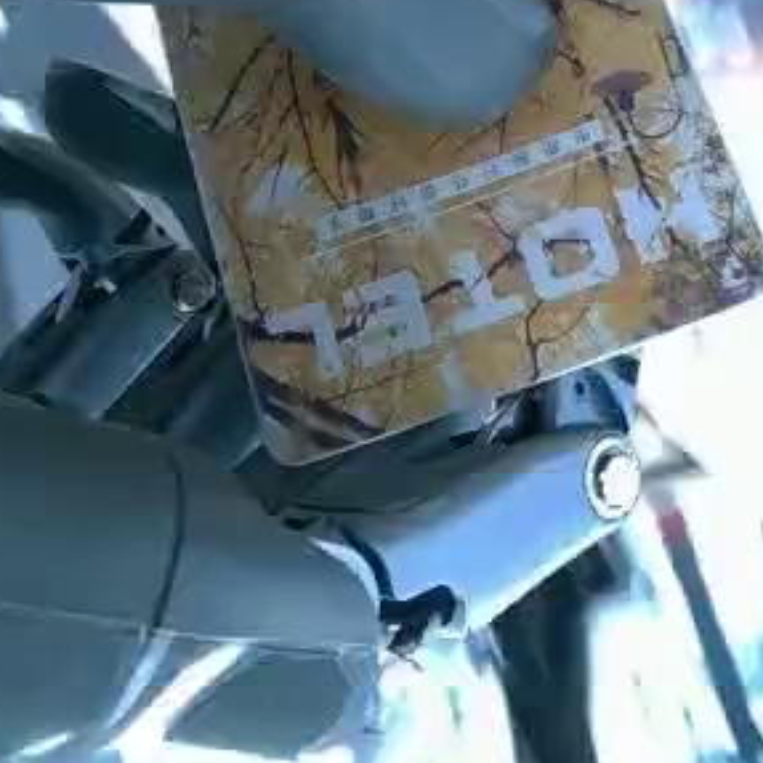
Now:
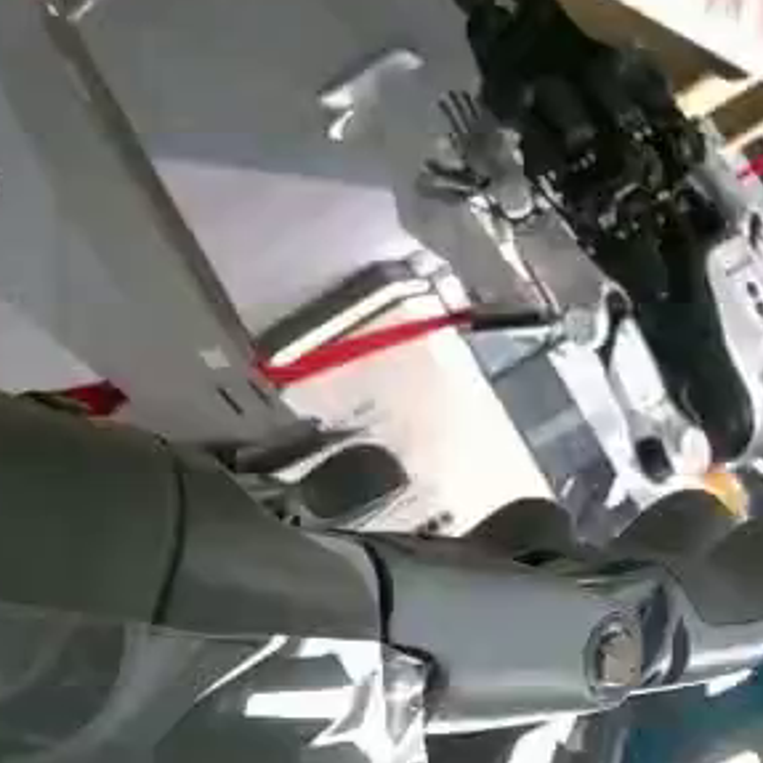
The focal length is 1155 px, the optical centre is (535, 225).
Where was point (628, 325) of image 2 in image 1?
[492, 678]
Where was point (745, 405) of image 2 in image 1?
out of view
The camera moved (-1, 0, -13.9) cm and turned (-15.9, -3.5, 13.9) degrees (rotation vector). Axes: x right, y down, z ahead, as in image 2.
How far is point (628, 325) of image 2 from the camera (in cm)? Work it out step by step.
In image 1: (492, 678)
Lens distortion: small
Corrected for the turn = (492, 678) rotated by (15.9, 3.5, -13.9) degrees = (629, 329)
Disparity in y = 329 − 325 = 4 px, too small to triangulate
Estimated depth ≈ 218.4 cm
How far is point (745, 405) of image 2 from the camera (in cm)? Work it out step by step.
In image 1: out of view, so can't triangulate
Estimated depth ≈ 217.5 cm
